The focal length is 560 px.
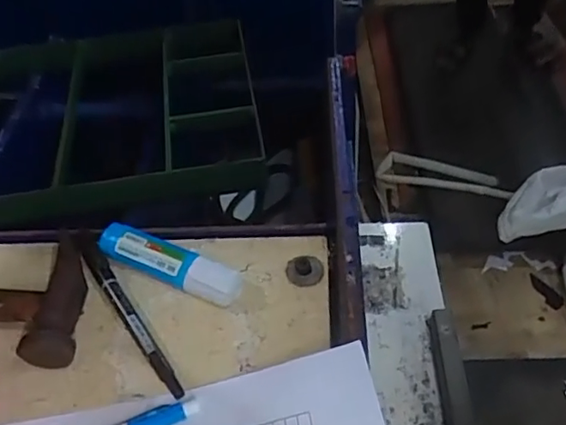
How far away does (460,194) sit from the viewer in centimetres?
204.8

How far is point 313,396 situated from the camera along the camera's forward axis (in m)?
0.289

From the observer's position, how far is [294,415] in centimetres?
28.6

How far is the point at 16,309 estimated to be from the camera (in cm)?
33.2

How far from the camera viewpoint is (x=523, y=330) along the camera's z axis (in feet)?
6.162

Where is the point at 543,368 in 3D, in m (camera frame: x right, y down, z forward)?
(0.719, 0.432, 1.553)

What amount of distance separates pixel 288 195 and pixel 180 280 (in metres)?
0.312

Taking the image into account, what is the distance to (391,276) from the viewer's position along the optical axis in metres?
0.763

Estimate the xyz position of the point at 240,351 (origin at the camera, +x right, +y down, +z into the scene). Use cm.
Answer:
(-2.4, 8.0, 32.2)

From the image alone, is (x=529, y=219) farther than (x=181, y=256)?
Yes

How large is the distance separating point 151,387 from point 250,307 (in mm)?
72

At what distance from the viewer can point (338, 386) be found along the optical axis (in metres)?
0.288

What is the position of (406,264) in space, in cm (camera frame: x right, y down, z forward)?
(17.0, 7.1, 77.5)

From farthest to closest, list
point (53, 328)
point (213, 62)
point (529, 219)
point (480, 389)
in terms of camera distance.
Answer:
1. point (529, 219)
2. point (480, 389)
3. point (213, 62)
4. point (53, 328)

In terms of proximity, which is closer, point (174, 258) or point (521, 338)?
point (174, 258)

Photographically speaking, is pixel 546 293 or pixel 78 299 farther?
pixel 546 293

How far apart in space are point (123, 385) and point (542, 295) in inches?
75.81

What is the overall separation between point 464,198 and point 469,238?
0.486 feet

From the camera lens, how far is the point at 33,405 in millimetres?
309

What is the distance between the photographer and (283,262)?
0.362 m

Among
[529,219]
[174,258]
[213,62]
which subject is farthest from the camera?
[529,219]

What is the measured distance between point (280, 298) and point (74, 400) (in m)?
0.129

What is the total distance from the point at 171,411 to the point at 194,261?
3.59 inches
